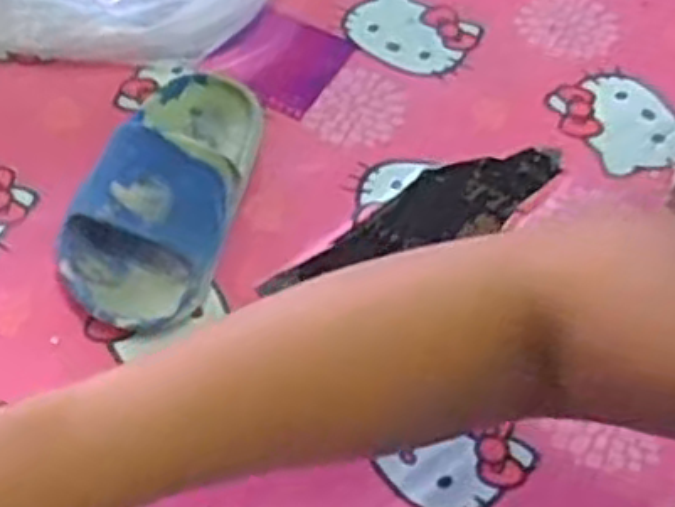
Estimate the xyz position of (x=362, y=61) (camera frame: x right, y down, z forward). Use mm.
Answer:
(14, -123, 695)

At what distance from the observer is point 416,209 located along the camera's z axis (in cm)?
63.1

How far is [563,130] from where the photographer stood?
685 millimetres

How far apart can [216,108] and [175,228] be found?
0.115m

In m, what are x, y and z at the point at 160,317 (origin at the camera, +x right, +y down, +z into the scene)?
(-0.091, 0.033, 0.542)

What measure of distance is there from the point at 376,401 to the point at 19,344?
0.227 meters

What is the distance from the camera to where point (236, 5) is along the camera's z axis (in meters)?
0.664

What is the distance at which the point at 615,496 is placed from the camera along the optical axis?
1.794 feet

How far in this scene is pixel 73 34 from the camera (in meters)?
0.628

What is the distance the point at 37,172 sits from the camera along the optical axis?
60.1cm

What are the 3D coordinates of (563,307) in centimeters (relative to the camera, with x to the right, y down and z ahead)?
(7.4, 1.8, 38.2)

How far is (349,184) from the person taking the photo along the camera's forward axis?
0.635 m

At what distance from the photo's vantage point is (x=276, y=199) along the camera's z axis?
626mm

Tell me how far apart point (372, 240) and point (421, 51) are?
159 millimetres

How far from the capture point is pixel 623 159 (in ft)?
2.224
